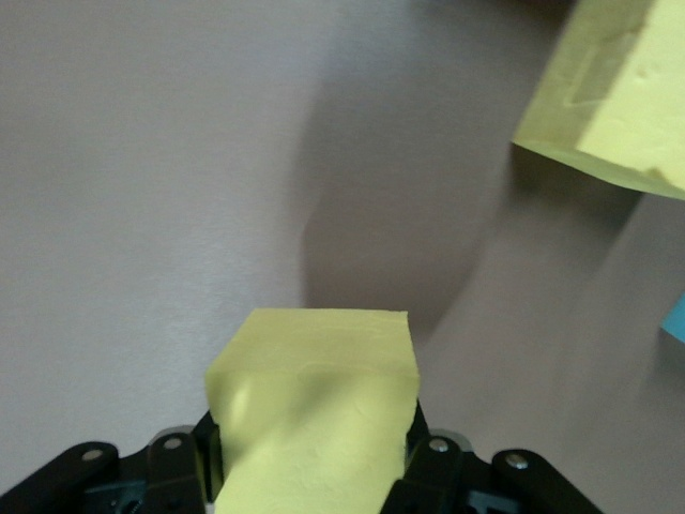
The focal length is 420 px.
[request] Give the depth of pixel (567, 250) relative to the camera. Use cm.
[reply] 20.5 centimeters
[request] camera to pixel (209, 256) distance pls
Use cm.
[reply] 20.9 centimeters
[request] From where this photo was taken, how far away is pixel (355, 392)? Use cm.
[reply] 11.9 centimeters
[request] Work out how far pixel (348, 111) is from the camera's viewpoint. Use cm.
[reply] 18.7 centimeters
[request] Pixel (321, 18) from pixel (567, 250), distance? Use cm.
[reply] 15.8 centimeters
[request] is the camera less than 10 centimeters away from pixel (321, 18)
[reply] No
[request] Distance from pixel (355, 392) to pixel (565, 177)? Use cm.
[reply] 14.8 centimeters
